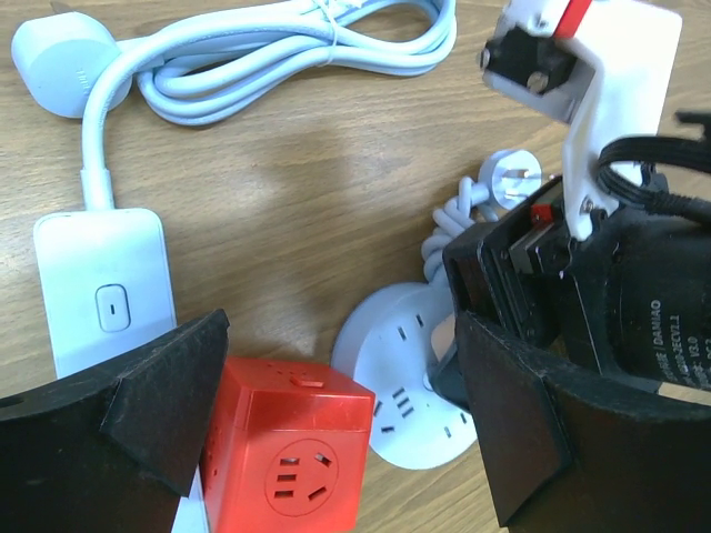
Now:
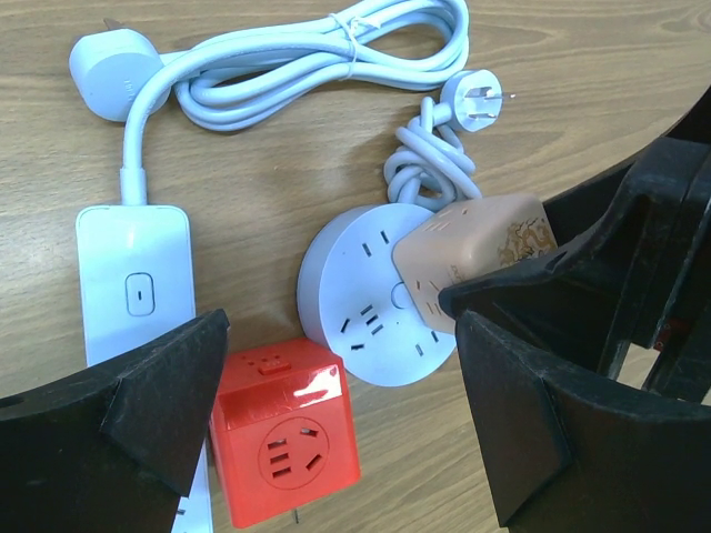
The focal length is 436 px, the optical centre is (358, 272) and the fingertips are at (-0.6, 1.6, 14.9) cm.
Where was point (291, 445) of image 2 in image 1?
[302, 468]
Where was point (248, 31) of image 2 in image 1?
[216, 14]
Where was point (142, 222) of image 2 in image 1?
[110, 228]
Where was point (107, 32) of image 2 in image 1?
[53, 16]
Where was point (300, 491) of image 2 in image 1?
[295, 520]
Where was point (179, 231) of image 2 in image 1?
[152, 236]
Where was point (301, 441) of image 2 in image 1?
[313, 466]
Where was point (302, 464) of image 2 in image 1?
[306, 492]
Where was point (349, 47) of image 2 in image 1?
[328, 29]
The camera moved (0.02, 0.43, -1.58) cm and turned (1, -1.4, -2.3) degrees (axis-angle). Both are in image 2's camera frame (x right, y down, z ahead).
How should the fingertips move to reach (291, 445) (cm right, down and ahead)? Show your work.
In image 1: (302, 468)
Lens distortion: small
With the camera's turn undone = (302, 468) rotated by (-1, 1.4, 2.3) degrees = (304, 474)
Shift in y = 474 - 445 = 29 px
Pixels from centre = 474 - 272 = 202 px
Depth = (focal length * move down - pixels from centre * move ahead) / shift = (436 * 0.43 - 202 * (-1.58)) / 29 = (187.48 - (-319.16)) / 29 = 506.64 / 29 = 17.5 cm
Right of the camera = (x - centre x) * depth / focal length = (291 - 358) * 17.5 / 436 = -2.7 cm
Down from the camera = (y - centre y) * depth / focal length = (445 - 272) * 17.5 / 436 = 6.9 cm
From the fingertips = (right, down, depth) - fingertips = (-2.7, 6.9, 17.5) - (-0.6, 1.6, 14.9) = (-2.1, 5.3, 2.6) cm
If I closed now, would that point be between the fingertips? no
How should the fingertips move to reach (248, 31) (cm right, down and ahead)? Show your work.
In image 1: (216, 14)
Lens distortion: small
With the camera's turn undone = (216, 14) rotated by (-1, 1.4, 2.3) degrees = (239, 21)
Shift in y = 21 - 31 = -10 px
Pixels from centre = 21 - 272 = -251 px
Depth = (focal length * move down - pixels from centre * move ahead) / shift = (436 * 0.43 - (-251) * (-1.58)) / (-10) = (187.48 - 396.58) / (-10) = -209.1 / (-10) = 20.9 cm
Right of the camera ~ -5.4 cm
Down from the camera ~ -11.7 cm
From the fingertips = (right, down, depth) - fingertips = (-5.4, -11.7, 20.9) - (-0.6, 1.6, 14.9) = (-4.8, -13.3, 6.0) cm
If I closed now, would that point be between the fingertips? no
